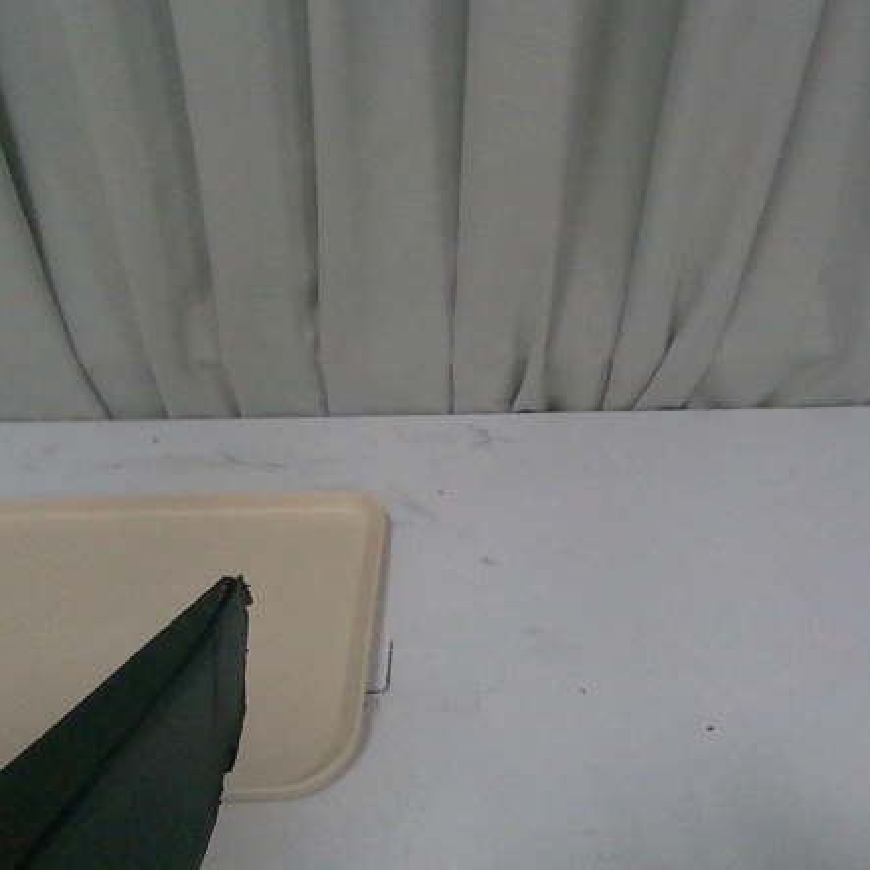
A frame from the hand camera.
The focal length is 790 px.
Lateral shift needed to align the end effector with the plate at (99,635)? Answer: 8.8 inches left
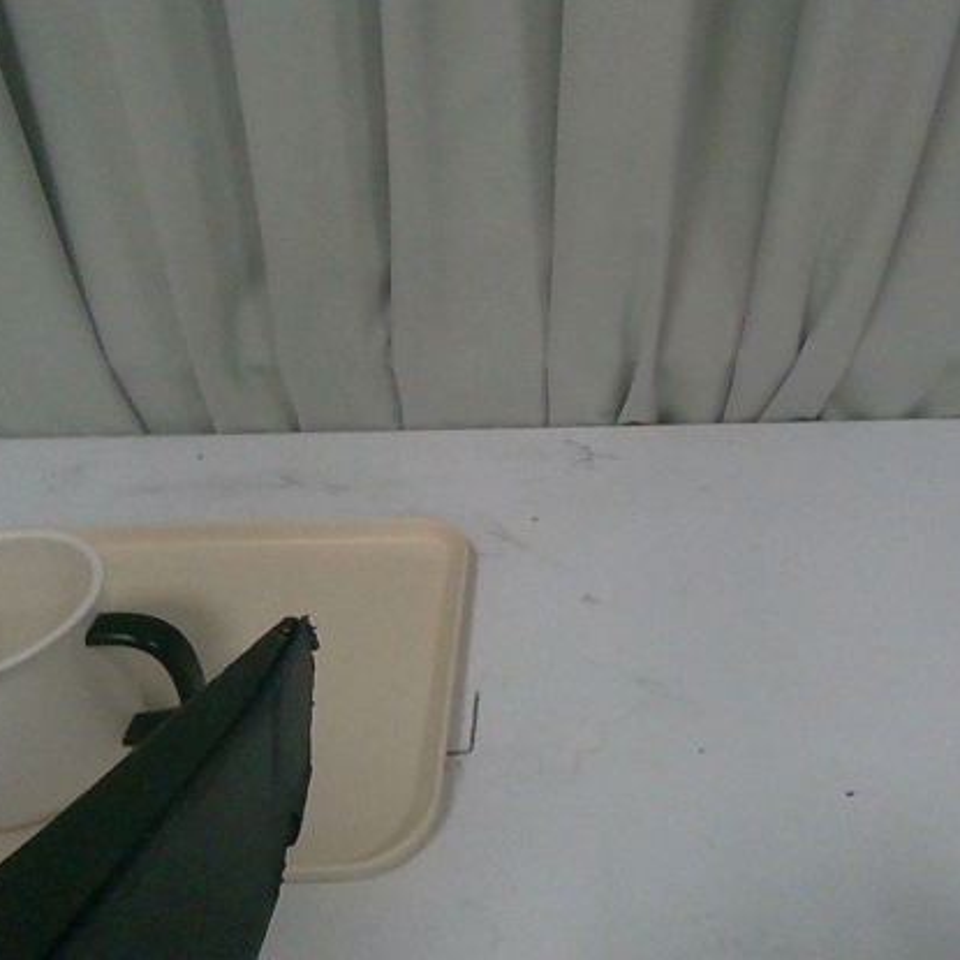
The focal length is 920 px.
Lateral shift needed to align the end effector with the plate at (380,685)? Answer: 4.1 inches left
